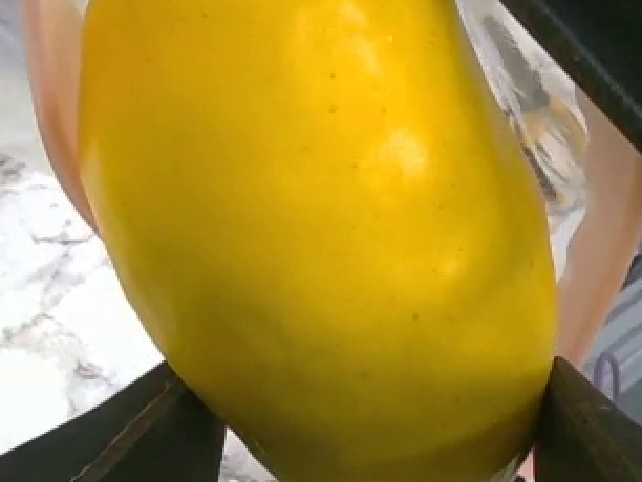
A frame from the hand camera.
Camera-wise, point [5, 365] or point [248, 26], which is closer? point [248, 26]
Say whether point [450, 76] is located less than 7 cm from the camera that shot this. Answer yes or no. no
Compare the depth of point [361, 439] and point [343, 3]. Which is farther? point [361, 439]
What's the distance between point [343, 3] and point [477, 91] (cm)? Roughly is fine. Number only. 2
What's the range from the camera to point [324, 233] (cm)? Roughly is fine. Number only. 10
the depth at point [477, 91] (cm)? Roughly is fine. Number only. 10
